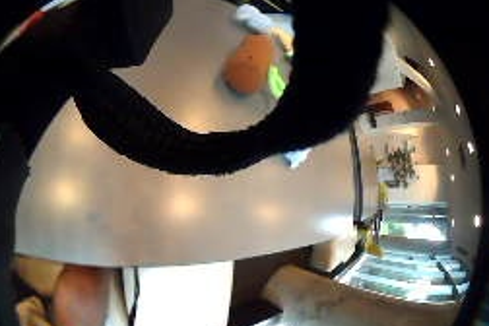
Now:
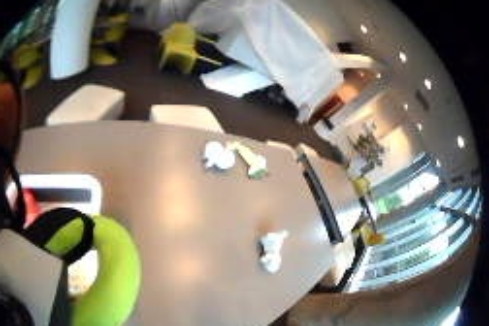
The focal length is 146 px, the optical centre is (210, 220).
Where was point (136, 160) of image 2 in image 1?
out of view
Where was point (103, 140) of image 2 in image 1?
out of view
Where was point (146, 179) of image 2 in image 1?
out of view
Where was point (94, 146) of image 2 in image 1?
out of view
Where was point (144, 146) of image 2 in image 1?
out of view
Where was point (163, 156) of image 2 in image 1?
out of view
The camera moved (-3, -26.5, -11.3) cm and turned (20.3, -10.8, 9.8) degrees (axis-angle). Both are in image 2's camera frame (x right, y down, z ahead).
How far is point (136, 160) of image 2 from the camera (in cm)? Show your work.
Same point in image 1: out of view, so can't triangulate
Depth by eye ≈ 34.6 cm
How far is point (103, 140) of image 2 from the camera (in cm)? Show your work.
Same point in image 1: out of view, so can't triangulate
Depth by eye ≈ 31.5 cm
